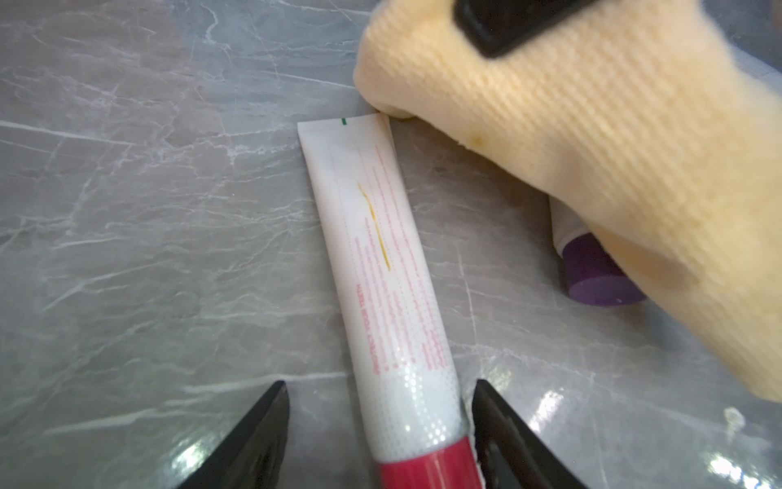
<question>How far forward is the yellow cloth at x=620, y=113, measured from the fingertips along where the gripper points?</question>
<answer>0.7 centimetres</answer>
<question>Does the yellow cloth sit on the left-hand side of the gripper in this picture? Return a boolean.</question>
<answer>False</answer>
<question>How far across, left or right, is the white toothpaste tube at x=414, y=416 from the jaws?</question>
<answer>1.0 centimetres to the right</answer>
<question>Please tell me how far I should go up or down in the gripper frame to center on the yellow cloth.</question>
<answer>8.4 centimetres up</answer>
